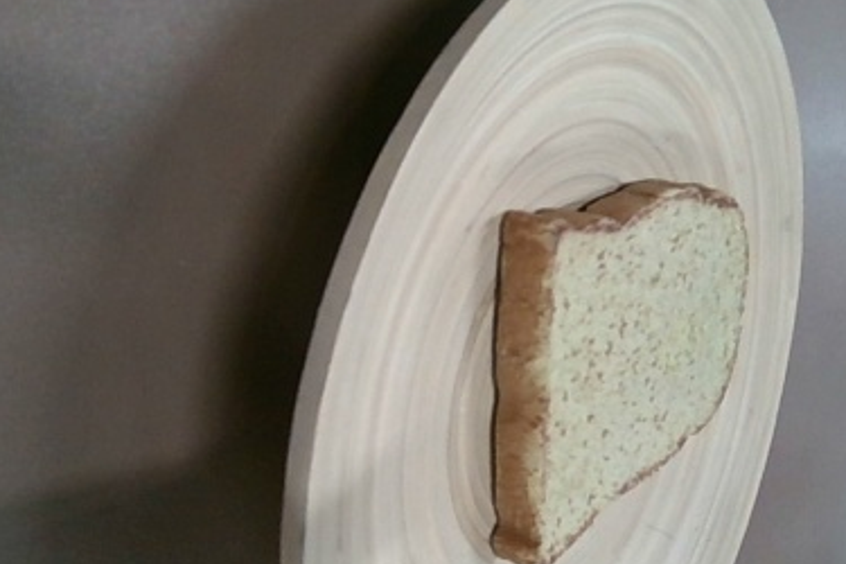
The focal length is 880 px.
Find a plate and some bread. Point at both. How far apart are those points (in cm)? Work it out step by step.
Plate: pixel (623, 59), depth ≈ 27.4 cm
Bread: pixel (623, 289), depth ≈ 29.1 cm
Gap in the image plane ≈ 7.1 cm
Depth gap = 29.1 - 27.4 = 1.7 cm
Straight-line distance = sqrt(gap in the image plane^2 + depth gap^2) = sqrt(7.1^2 + 1.7^2) = 7.3 cm
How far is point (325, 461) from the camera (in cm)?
18.3
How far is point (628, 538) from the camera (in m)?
0.370
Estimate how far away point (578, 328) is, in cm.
27.4
